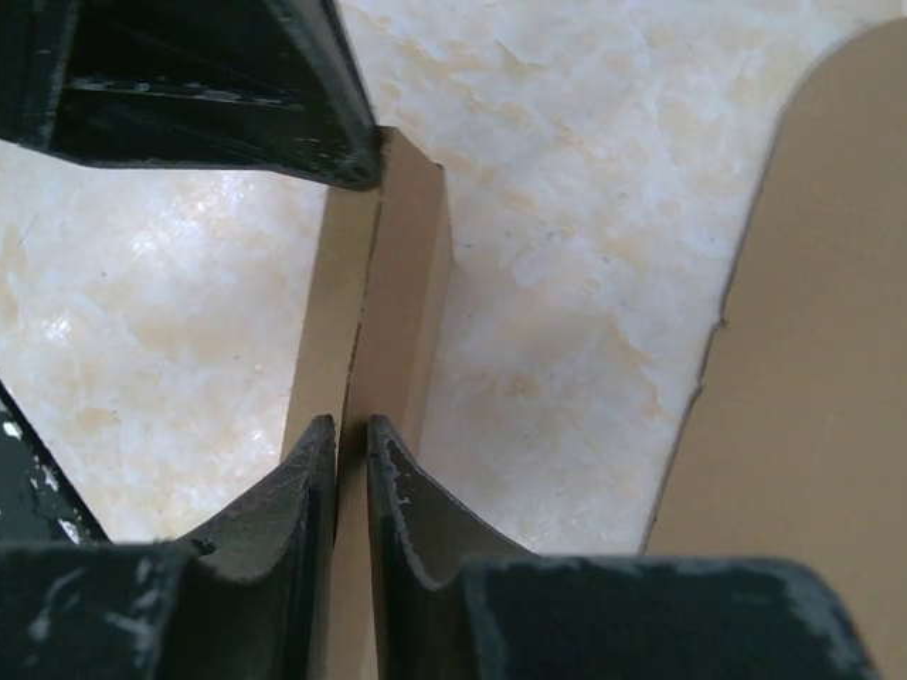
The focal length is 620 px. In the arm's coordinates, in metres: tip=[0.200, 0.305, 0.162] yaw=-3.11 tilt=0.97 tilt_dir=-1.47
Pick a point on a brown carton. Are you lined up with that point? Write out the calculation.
Brown carton: pixel (821, 471)
Going straight down, the gripper lands at: (386, 416)
Error right in the image ≈ 0.196 m
Error up in the image ≈ -0.023 m
Image right, in the arm's axes = (cos(yaw), sin(yaw)) = (cos(-3.11), sin(-3.11)) = (-1.000, -0.032)
Image up, in the arm's axes = (-sin(yaw), cos(yaw)) = (0.032, -1.000)
Move = error right * image right + error up * image up = 0.196 * (-1.000, -0.032) + (-0.023) * (0.032, -1.000) = (-0.197, 0.017) m
New position = tip + move = (0.200, 0.305) + (-0.197, 0.017) = (0.003, 0.322) m
Distance to move = sqrt((-0.197)^2 + 0.017^2) = 0.198 m
Lined up (within 0.02 m)? 0.198 >= 0.02, so no
